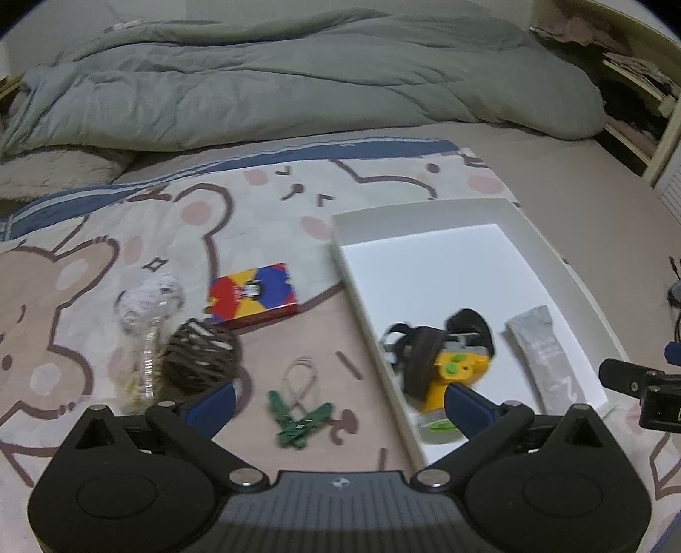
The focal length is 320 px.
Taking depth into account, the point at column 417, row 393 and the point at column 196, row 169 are 20.3 inches apart.
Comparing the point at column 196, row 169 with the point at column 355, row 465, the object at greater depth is the point at column 196, row 169.
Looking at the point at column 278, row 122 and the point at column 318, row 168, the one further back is the point at column 278, row 122.
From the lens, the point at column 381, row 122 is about 23.9 inches away.
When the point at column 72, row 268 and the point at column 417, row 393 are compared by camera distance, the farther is the point at column 72, row 268.
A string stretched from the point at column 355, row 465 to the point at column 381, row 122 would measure 25.9 inches.
